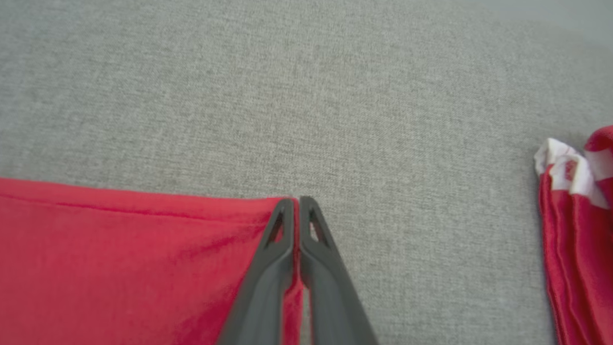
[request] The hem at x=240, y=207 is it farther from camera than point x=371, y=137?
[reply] no
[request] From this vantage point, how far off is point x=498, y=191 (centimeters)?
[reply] Depth: 14.8 cm.
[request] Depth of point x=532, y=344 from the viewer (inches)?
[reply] Roughly 4.8 in.
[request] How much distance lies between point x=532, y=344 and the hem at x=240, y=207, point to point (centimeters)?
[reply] Looks like 13.9 cm.
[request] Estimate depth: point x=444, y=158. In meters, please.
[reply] The camera is 0.148 m from point x=444, y=158.
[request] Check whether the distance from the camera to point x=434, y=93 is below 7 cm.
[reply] no
